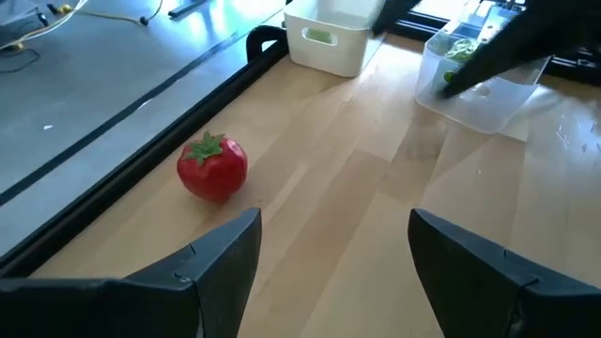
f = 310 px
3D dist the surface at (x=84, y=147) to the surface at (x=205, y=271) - 71.8 inches
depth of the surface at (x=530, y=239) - 11.9 inches
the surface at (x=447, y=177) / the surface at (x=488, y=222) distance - 2.5 inches
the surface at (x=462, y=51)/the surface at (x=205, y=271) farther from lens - The surface at (x=462, y=51)
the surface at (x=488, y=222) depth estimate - 12.4 inches
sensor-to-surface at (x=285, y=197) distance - 13.2 inches
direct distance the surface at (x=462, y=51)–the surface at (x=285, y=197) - 12.9 inches
